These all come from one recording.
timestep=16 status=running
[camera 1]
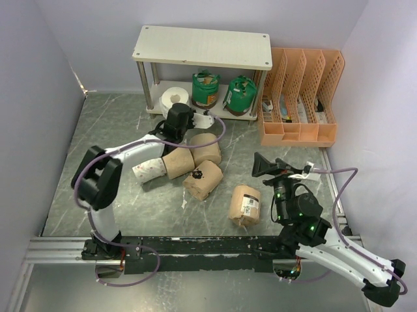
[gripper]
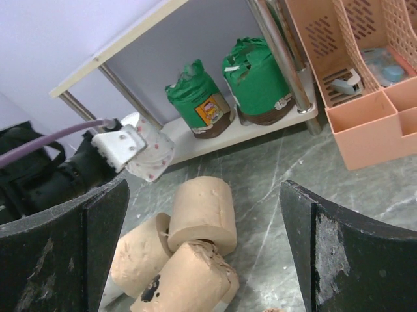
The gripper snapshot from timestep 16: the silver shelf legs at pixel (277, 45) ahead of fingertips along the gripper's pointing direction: 312 millimetres
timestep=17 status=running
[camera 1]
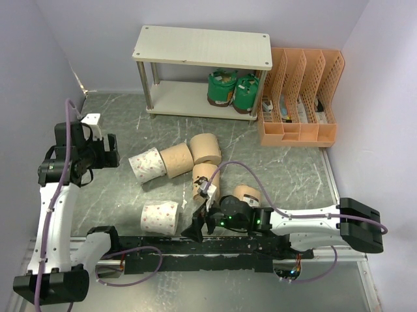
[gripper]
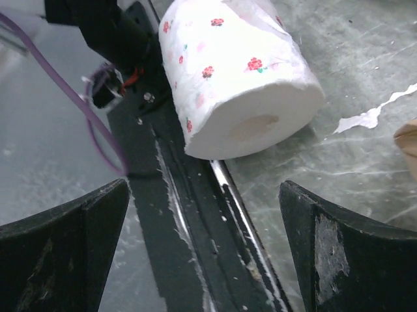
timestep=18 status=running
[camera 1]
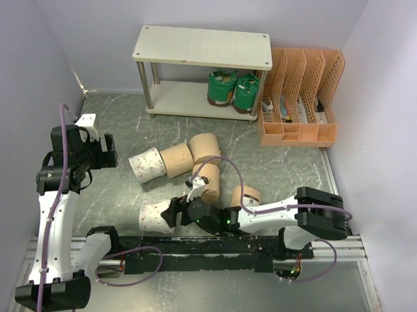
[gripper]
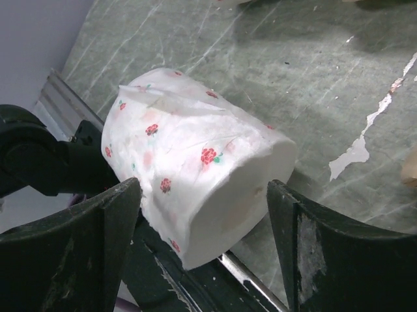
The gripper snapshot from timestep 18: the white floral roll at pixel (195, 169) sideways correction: Left 7 millimetres
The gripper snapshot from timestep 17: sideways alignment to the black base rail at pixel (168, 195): Left 46 millimetres
